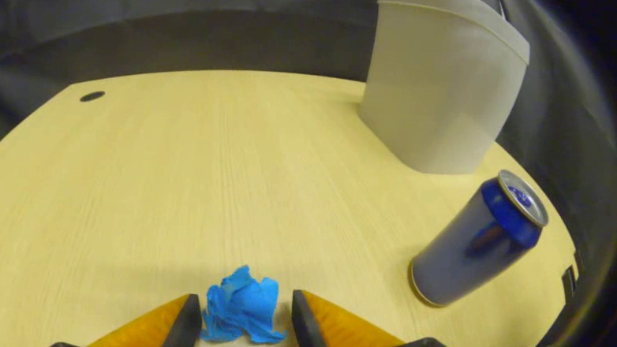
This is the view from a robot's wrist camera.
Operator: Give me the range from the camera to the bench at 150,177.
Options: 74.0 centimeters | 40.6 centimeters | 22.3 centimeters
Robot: 22.3 centimeters
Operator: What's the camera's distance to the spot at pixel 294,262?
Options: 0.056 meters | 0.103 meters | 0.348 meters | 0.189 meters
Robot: 0.189 meters
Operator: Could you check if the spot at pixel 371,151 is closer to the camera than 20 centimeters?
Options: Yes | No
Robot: No
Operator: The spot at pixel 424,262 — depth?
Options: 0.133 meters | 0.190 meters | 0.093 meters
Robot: 0.190 meters
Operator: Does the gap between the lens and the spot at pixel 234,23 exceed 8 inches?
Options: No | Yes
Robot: Yes
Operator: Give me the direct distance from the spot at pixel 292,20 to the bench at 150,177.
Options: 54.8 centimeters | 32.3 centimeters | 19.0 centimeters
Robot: 54.8 centimeters
